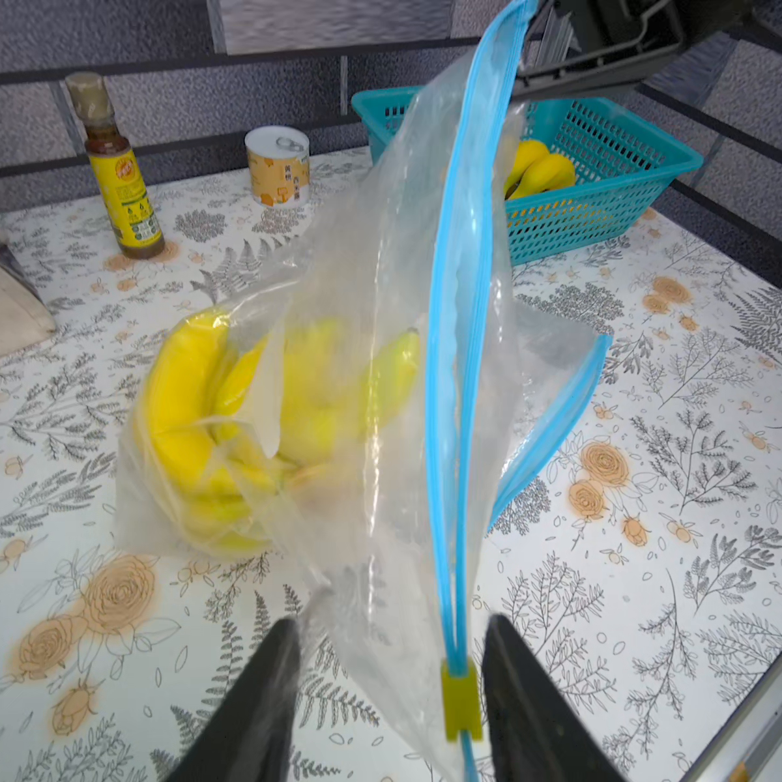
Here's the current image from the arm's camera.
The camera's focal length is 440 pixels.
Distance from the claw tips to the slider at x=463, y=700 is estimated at 2 cm.
